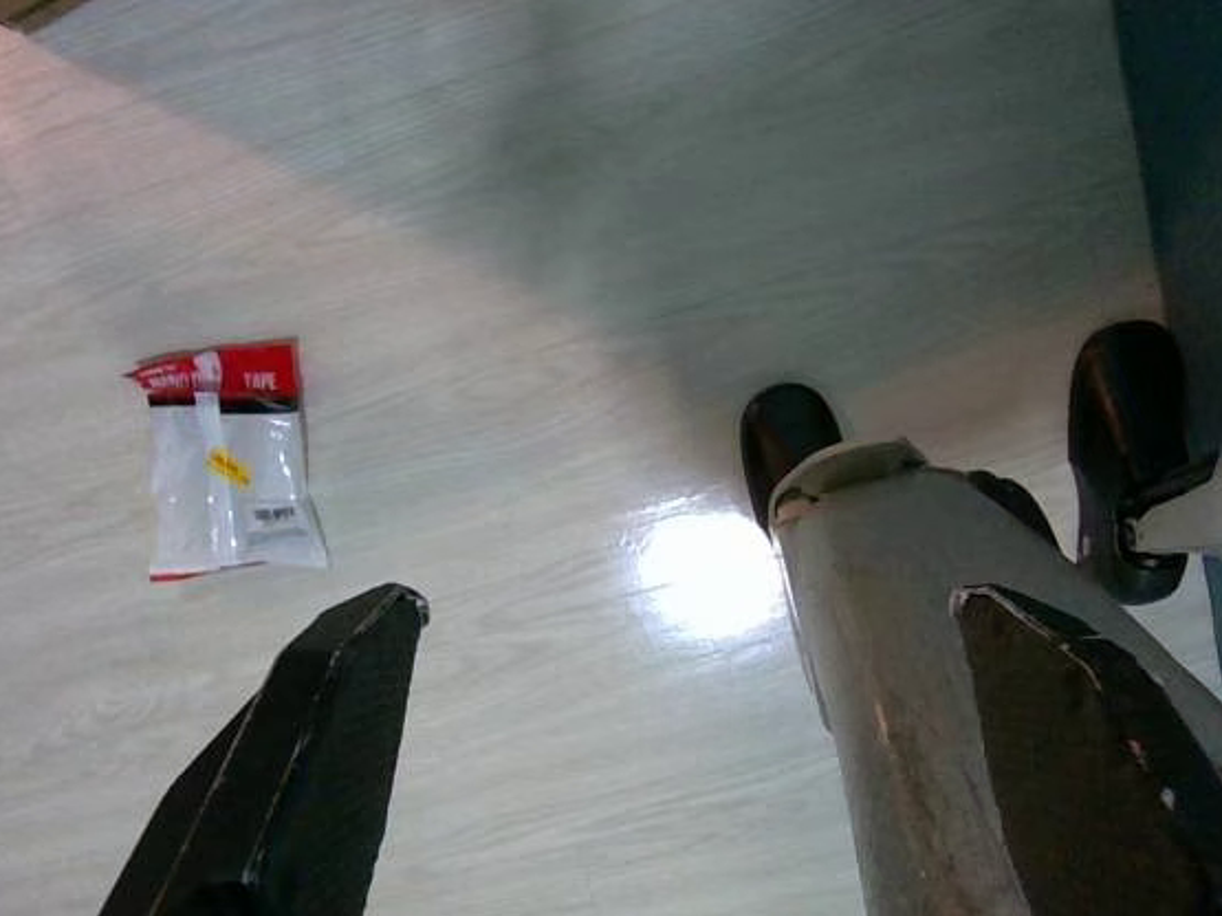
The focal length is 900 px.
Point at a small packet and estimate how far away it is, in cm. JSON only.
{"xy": [225, 401], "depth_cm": 61.8}
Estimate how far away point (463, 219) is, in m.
0.598
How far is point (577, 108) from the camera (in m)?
0.565
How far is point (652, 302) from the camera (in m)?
0.598
